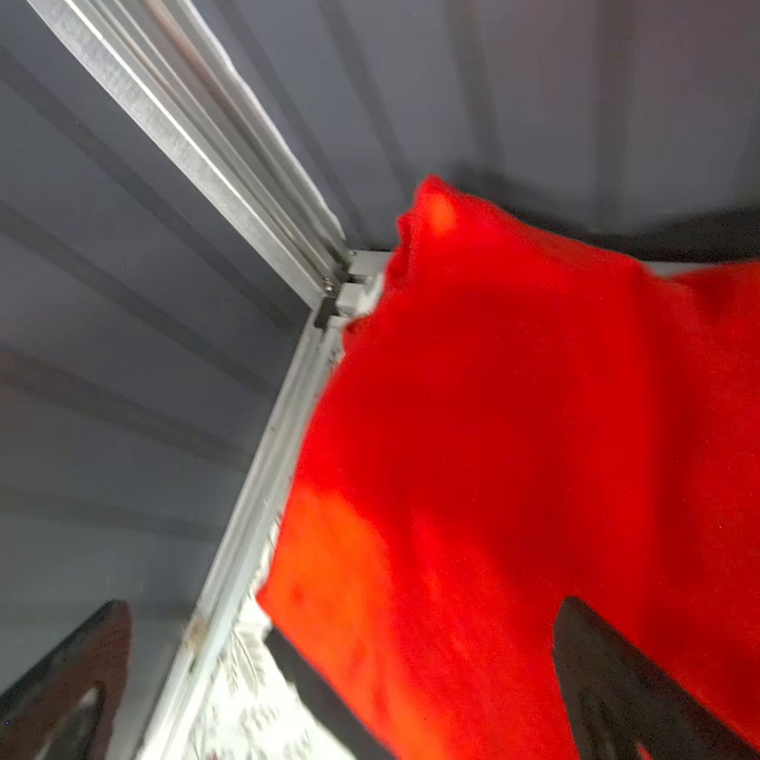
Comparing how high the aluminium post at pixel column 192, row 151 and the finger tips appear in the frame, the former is higher.
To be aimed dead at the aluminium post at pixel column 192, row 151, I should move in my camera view up.
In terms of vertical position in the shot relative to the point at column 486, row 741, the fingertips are further up.
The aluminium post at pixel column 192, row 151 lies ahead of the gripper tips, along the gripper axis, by 24.2 centimetres.
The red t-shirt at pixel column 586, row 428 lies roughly 11.5 centimetres from the fingertips.
